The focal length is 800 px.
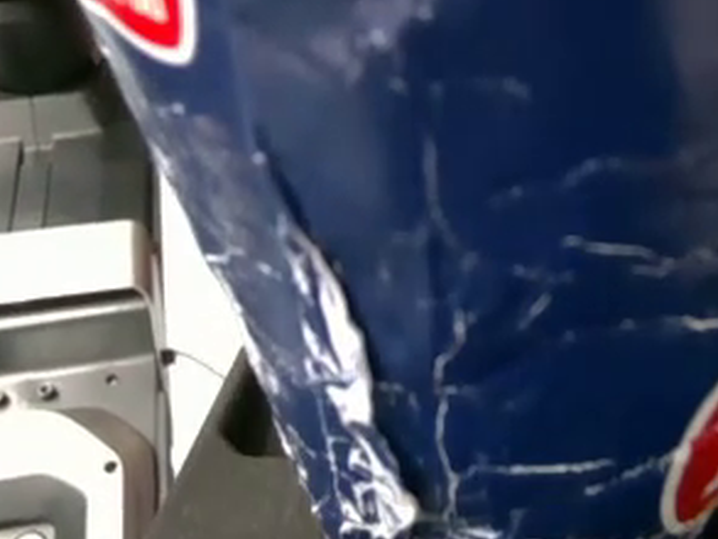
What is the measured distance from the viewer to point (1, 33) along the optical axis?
0.49 meters

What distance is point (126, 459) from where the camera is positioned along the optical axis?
399 mm

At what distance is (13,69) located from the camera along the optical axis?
50.9 cm

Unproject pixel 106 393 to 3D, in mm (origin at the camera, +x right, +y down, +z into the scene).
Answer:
(-132, 65, 437)

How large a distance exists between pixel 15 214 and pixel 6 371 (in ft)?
0.30

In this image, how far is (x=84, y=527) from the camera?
1.243ft

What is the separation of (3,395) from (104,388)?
0.171 ft

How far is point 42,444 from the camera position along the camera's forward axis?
15.93 inches

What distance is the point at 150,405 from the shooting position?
431 mm

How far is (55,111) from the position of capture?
526 mm

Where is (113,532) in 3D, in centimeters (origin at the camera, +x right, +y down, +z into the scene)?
(-10.9, 11.8, 37.2)

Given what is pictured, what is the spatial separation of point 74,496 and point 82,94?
271 millimetres

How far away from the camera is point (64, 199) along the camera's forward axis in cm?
48.2

